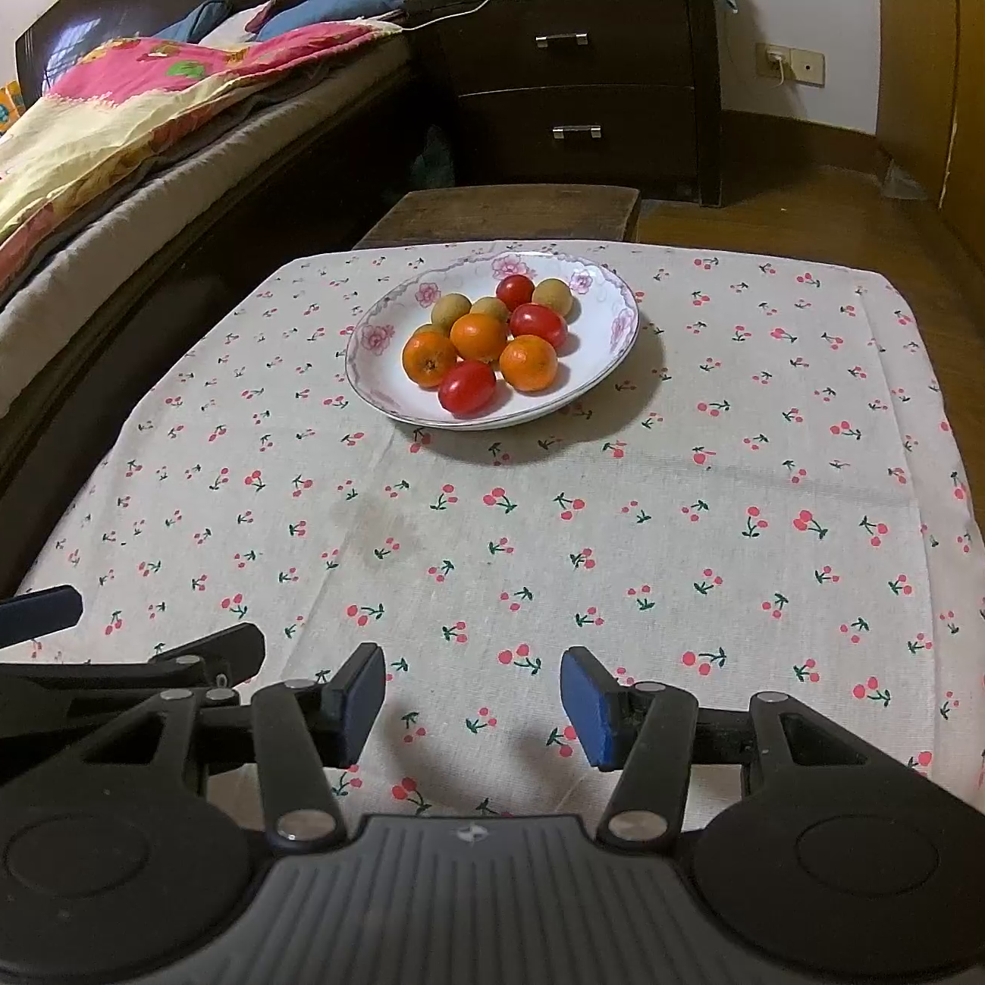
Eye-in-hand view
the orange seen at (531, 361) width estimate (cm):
3.3
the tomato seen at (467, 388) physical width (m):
0.036
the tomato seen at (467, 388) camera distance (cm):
31.4
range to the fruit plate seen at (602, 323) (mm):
339
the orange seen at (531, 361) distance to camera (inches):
12.2
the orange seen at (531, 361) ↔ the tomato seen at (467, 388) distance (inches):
1.6
